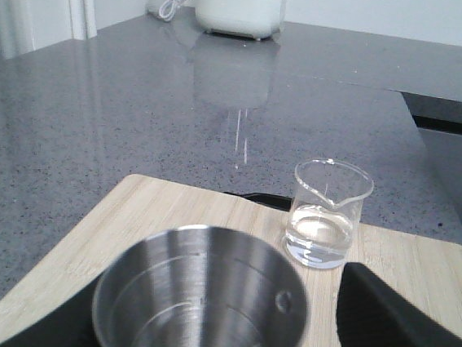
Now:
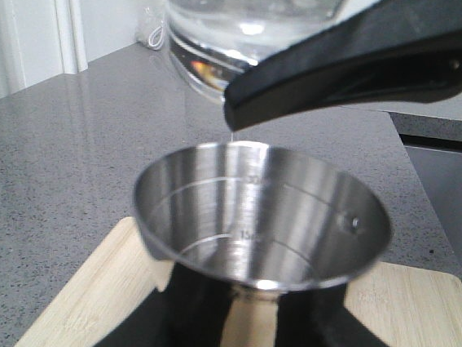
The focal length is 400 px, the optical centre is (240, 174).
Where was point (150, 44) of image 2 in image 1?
[160, 15]
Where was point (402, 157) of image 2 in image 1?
[414, 135]
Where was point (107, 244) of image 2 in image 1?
[111, 198]
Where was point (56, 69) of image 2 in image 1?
[65, 35]
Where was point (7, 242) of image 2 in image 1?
[11, 192]
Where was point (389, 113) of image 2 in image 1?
[402, 93]
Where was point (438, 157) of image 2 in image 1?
[449, 141]
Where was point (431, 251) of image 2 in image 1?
[440, 224]
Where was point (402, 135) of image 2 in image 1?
[415, 116]
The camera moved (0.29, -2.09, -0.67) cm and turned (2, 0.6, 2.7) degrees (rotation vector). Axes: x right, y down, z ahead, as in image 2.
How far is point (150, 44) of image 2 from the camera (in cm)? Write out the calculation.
Same point in image 1: (160, 15)
Lens distortion: small
With the camera's turn undone = (160, 15) rotated by (-2, -0.6, -2.7) degrees = (150, 35)
Disparity in y = 35 − 44 = -9 px, too small to triangulate
Depth by eye ≈ 104.6 cm
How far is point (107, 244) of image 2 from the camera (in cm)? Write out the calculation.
Same point in image 1: (111, 198)
Lens distortion: small
With the camera's turn undone = (111, 198) rotated by (-2, -0.6, -2.7) degrees = (108, 218)
Disparity in y = 218 − 244 = -26 px
Pixels from centre = 218 − 174 = 44 px
Depth = (focal length × move down − pixels from centre × move ahead) ÷ disparity = (400 × (-2.09) − 44 × (-0.67)) ÷ (-26) = (-836 − (-29.48)) ÷ (-26) = -806.52 ÷ (-26) = 31.0 cm
